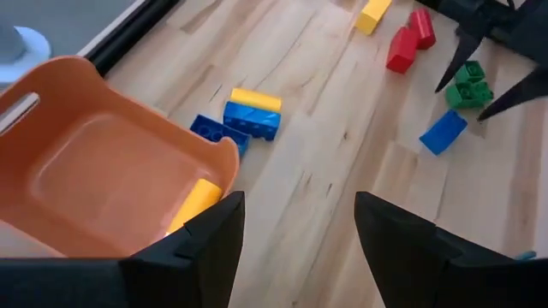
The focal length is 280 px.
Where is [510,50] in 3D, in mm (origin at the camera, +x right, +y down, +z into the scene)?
(414, -187, 485)

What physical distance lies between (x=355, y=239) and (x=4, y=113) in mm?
361

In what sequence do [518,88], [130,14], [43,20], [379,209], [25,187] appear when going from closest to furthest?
1. [379,209]
2. [25,187]
3. [518,88]
4. [130,14]
5. [43,20]

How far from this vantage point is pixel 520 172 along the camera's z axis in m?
0.39

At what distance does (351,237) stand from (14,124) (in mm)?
350

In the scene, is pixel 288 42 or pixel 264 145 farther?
pixel 288 42

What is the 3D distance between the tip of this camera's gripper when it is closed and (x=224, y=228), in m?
0.04

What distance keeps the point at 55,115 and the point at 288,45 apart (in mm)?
296

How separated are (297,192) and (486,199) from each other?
261mm

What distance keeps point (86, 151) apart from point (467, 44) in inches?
16.79

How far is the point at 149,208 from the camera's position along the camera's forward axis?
0.950 feet

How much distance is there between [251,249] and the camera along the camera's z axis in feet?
0.97

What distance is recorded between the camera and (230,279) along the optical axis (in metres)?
0.08

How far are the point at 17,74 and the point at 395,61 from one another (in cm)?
149.9

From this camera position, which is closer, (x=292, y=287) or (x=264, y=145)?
(x=292, y=287)

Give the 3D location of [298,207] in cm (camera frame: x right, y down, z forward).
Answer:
(2.5, 5.9, 32.0)

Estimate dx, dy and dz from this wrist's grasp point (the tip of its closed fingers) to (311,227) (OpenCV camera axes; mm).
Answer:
(29, 61, 205)

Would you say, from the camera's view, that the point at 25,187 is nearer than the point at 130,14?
Yes

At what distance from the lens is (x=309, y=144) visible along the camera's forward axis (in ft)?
1.16

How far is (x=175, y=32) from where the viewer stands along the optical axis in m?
0.38

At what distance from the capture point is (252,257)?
0.956 feet

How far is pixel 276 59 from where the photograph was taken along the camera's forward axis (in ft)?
1.28

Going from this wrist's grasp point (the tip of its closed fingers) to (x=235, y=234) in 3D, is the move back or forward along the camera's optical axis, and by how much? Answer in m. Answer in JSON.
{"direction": "back", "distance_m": 0.022}

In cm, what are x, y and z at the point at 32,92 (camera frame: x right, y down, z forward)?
(-22.2, -5.8, 25.0)

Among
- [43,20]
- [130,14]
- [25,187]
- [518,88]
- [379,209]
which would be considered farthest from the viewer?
[43,20]

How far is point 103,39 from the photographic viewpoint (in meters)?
0.34

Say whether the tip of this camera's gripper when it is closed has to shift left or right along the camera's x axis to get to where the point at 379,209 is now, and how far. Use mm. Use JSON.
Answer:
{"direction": "right", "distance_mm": 23}
